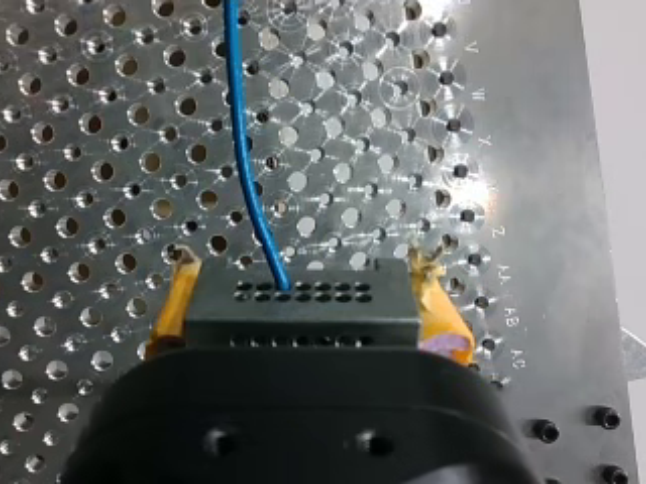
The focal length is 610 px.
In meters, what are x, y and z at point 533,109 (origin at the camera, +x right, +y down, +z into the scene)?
(0.096, -0.060, 0.284)

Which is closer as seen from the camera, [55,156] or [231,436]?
[231,436]

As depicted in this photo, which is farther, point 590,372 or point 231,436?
point 590,372

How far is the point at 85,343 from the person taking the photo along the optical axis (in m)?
0.279

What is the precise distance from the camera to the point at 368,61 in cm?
27.4

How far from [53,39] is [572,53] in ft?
0.754

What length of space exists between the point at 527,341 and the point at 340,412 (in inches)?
9.47

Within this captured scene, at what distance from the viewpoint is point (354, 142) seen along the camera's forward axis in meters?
0.278

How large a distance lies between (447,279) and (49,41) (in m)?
0.207

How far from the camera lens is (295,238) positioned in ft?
0.921

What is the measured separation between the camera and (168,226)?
10.81 inches

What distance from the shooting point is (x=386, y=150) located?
0.919 feet

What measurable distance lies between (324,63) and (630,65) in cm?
14.7

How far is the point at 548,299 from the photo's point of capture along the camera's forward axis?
29.4 cm

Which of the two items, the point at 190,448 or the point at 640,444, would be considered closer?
the point at 190,448

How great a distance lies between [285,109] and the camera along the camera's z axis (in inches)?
10.76

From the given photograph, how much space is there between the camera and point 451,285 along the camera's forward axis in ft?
0.955

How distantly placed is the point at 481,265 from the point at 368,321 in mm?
196

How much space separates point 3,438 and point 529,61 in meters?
0.300

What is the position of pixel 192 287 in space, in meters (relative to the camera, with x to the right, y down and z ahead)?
(-0.025, 0.009, 0.116)

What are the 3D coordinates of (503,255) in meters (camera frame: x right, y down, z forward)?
(0.085, 0.006, 0.290)
